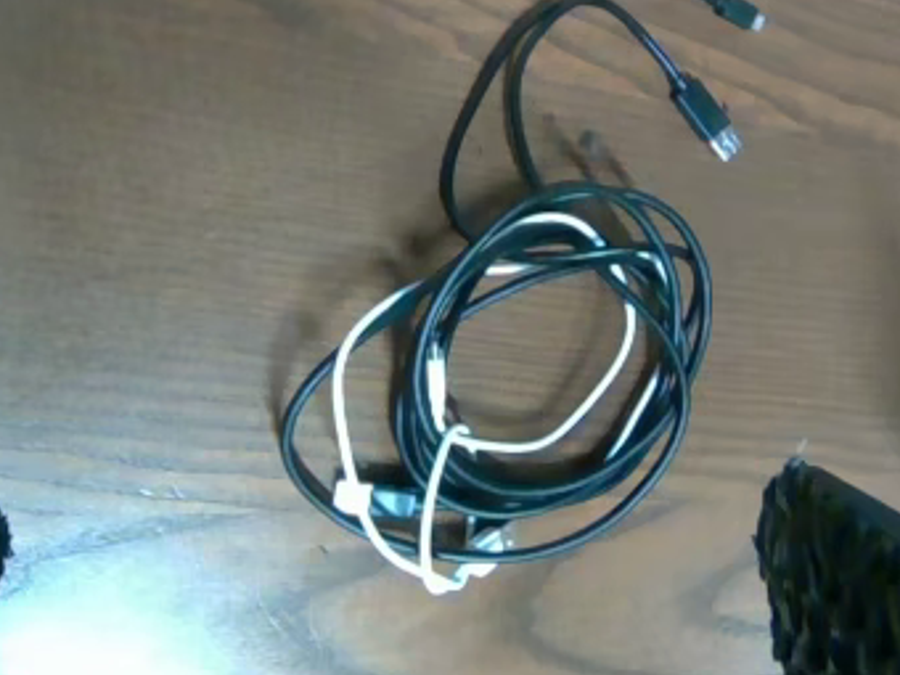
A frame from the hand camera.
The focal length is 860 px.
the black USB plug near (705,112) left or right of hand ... right
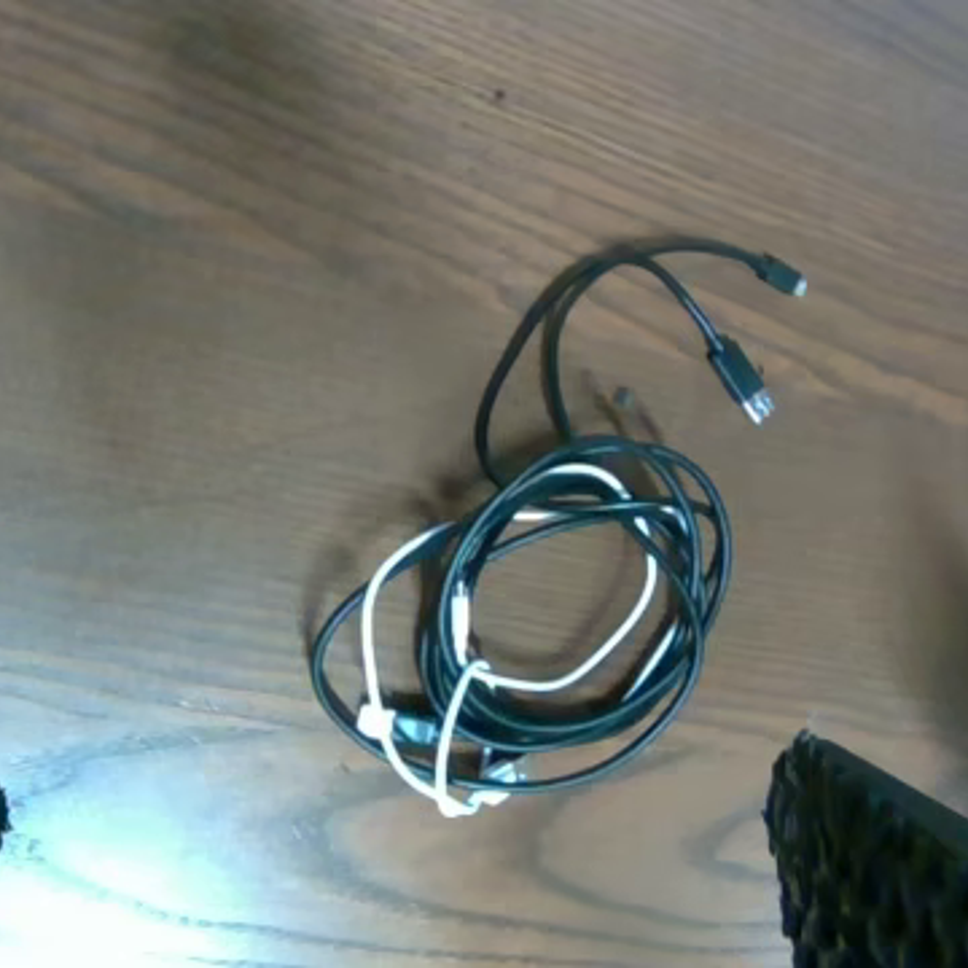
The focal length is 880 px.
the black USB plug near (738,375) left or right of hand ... right
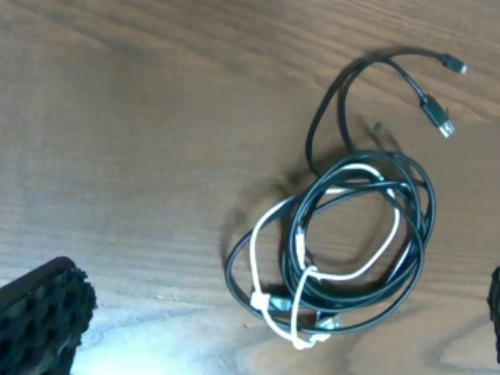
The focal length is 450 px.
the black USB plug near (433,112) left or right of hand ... right
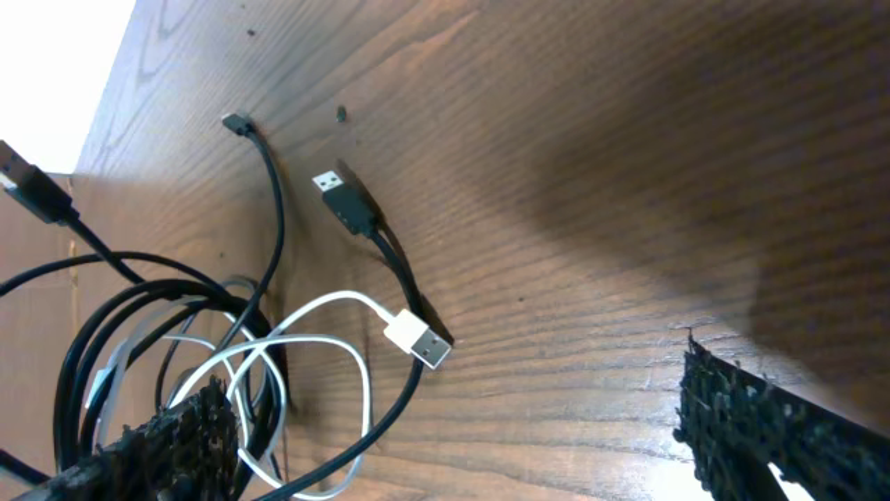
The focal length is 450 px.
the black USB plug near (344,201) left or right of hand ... left
